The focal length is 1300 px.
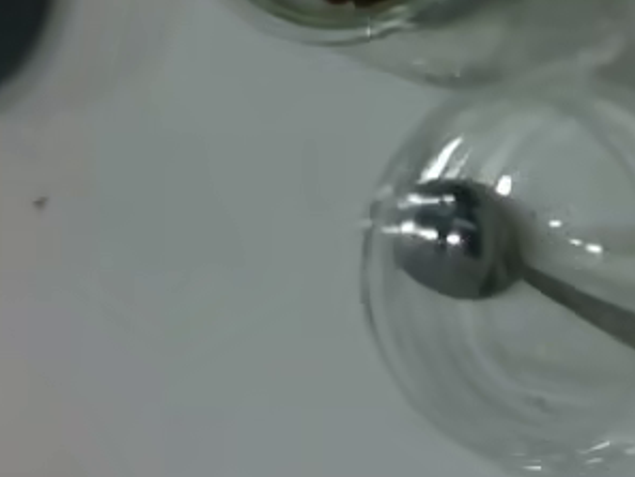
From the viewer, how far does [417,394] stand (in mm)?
306

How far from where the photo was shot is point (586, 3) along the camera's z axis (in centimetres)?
27.0

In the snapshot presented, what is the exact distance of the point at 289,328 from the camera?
332 millimetres

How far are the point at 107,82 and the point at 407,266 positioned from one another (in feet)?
0.393

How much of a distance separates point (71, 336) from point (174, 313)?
0.147 feet

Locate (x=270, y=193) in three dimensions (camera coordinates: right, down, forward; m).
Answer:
(-0.012, -0.011, 0.334)

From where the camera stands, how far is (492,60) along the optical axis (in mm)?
288

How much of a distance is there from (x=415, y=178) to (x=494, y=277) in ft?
0.103

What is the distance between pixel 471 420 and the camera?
296 mm

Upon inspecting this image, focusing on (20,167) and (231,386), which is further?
(20,167)

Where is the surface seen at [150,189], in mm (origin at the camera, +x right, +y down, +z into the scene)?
(-46, -14, 363)

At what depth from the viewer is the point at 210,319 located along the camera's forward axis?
0.351 meters

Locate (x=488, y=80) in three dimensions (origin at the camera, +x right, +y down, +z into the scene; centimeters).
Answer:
(3.8, -3.5, 28.9)

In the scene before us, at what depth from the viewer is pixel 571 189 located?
276mm

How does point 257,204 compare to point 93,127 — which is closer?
point 257,204

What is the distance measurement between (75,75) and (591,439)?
0.188 metres

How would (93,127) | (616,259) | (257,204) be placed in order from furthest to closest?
(93,127), (257,204), (616,259)

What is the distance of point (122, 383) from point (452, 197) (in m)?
0.128

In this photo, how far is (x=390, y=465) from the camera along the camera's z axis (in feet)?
1.024

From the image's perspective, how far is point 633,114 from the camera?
10.46 inches

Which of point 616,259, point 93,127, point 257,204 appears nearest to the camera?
point 616,259

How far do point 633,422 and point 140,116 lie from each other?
0.166 meters

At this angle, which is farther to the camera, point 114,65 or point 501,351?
point 114,65
